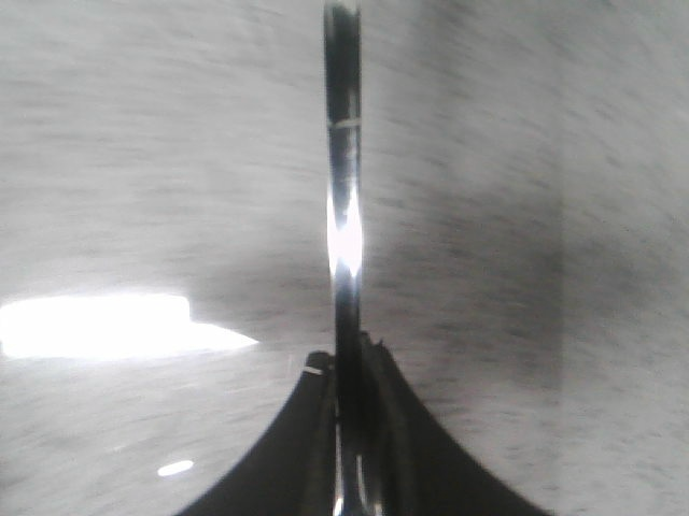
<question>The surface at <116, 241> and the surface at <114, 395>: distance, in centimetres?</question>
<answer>The straight-line distance between the surface at <116, 241> and the surface at <114, 395> is 5.1 centimeters.</answer>
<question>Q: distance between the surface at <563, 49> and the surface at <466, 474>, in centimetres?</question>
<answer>In the real scene, the surface at <563, 49> and the surface at <466, 474> are separated by 14.8 centimeters, point to point.</answer>
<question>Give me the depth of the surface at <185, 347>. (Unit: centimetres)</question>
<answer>The depth of the surface at <185, 347> is 17.5 centimeters.</answer>
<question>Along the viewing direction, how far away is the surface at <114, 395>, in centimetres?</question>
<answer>From the lens, the surface at <114, 395> is about 17.6 centimeters away.</answer>
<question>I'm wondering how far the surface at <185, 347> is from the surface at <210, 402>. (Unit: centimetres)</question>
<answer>The estimated distance from the surface at <185, 347> to the surface at <210, 402> is 2.0 centimeters.</answer>
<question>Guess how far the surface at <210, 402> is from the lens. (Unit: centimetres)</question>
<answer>The estimated depth of the surface at <210, 402> from the camera is 17.7 centimeters.</answer>
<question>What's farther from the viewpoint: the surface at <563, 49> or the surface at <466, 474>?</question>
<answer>Comparing the surface at <563, 49> with the surface at <466, 474>, the object at greater depth is the surface at <563, 49>.</answer>
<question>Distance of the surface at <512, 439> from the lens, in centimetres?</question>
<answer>The surface at <512, 439> is at a depth of 18.2 centimeters.</answer>
